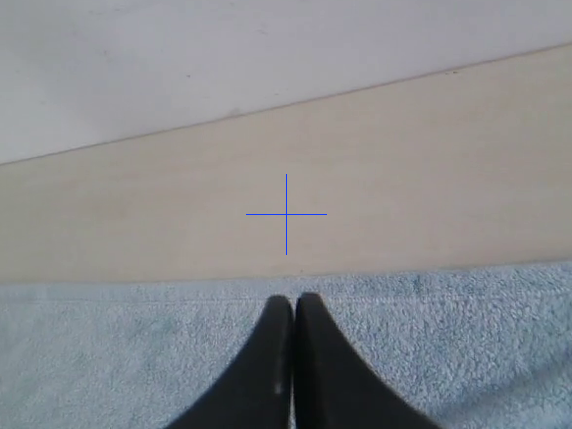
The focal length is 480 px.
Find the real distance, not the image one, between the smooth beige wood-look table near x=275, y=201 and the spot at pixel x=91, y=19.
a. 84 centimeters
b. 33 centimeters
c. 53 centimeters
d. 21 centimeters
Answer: d
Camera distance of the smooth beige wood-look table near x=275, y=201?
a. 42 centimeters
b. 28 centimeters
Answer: a
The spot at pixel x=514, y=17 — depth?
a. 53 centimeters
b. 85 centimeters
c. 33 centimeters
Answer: c
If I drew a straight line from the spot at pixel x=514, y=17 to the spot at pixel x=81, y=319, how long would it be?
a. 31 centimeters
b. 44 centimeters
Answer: b
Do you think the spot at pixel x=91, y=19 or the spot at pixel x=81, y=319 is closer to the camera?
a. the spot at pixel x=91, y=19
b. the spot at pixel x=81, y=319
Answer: a
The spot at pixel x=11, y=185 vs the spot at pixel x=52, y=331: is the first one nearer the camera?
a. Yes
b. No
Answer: b
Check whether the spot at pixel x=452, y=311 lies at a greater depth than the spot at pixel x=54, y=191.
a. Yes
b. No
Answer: b
